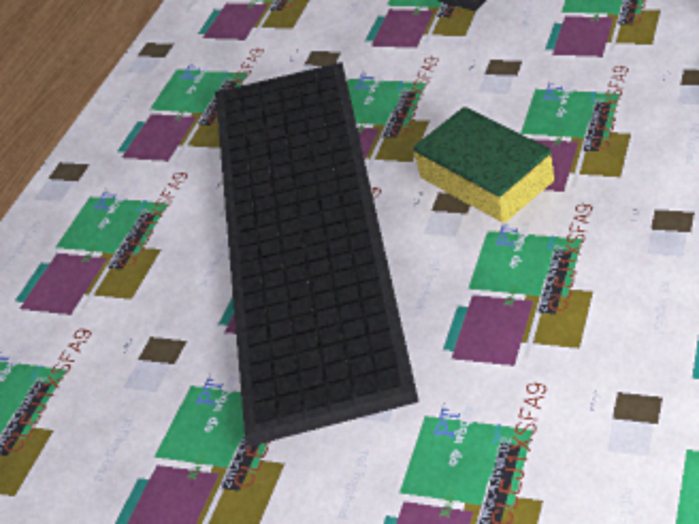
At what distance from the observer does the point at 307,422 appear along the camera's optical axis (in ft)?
3.10

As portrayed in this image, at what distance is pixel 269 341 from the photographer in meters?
1.01

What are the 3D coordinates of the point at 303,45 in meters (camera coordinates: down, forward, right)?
(-0.227, 1.304, -0.049)

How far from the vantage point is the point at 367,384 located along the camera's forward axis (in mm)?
951

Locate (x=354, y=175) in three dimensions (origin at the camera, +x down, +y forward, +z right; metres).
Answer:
(-0.077, 1.118, 0.005)

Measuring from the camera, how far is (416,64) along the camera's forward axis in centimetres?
124.2

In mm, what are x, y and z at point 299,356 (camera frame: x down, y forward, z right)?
(72, 984, -38)

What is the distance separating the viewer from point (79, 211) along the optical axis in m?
1.19

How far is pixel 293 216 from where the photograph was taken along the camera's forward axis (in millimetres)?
1097

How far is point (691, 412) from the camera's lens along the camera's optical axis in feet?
2.92

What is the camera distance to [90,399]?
1023 millimetres

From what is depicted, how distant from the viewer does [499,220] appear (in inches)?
41.74
